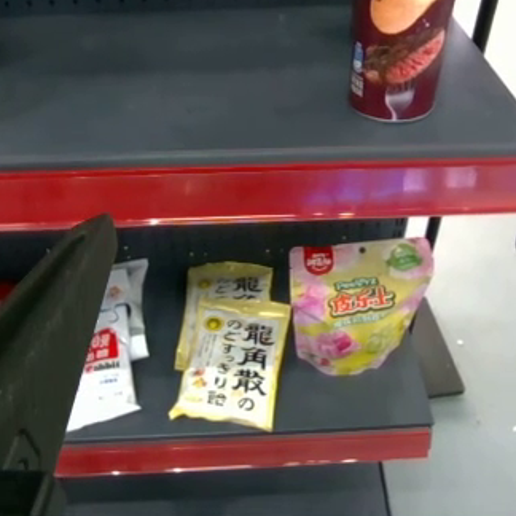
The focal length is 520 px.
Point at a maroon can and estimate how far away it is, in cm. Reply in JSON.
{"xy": [400, 42], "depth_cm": 34.7}
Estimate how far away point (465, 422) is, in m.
1.278
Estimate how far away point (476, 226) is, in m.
1.753
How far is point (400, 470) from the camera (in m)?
1.190
